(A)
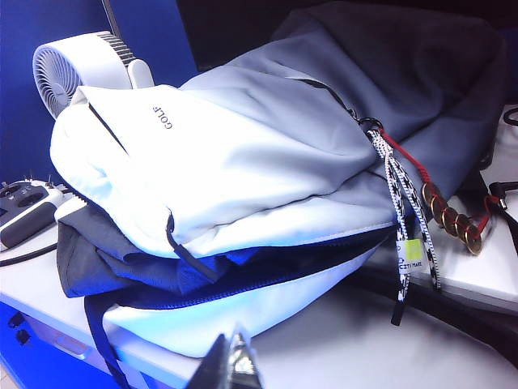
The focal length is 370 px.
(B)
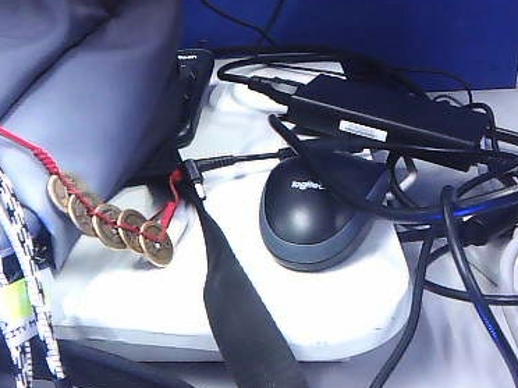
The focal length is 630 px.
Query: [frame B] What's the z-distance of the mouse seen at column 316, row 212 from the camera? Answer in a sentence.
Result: That's 12.5 in.
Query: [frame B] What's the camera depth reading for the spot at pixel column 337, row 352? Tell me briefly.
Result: 11.3 in, roughly.
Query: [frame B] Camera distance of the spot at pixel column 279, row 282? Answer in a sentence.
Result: The camera is 12.1 in from the spot at pixel column 279, row 282.
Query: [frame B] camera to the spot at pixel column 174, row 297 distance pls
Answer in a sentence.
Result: I'd say 11.9 in.
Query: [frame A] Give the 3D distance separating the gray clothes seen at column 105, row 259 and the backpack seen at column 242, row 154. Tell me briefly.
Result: Estimated: 6.6 in.
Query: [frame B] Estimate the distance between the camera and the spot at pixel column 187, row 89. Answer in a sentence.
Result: I'd estimate 20.3 in.
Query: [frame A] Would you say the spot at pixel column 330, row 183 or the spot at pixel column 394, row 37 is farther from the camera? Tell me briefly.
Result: The spot at pixel column 394, row 37, by depth.
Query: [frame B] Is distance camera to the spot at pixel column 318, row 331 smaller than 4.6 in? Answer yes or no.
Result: no
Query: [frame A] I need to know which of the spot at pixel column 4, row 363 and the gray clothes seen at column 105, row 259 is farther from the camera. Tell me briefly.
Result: Looks like the spot at pixel column 4, row 363.
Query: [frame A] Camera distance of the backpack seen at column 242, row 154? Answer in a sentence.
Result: It's about 12.4 in away.
